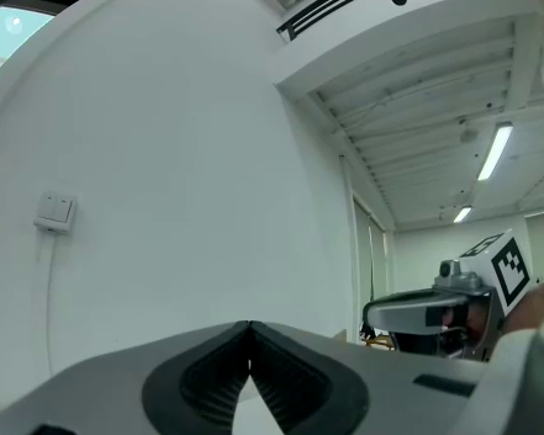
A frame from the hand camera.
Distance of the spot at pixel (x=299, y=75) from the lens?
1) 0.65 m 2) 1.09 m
2
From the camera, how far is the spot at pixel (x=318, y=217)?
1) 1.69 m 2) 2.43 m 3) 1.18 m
3
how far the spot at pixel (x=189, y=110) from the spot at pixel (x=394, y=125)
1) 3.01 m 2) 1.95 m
2
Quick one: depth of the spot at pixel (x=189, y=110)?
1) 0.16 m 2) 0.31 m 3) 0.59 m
3
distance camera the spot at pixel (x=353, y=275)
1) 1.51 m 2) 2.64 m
1
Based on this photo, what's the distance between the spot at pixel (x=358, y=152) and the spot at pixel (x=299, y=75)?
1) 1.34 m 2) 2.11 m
1
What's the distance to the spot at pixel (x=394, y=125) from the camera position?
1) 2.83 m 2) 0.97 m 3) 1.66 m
3
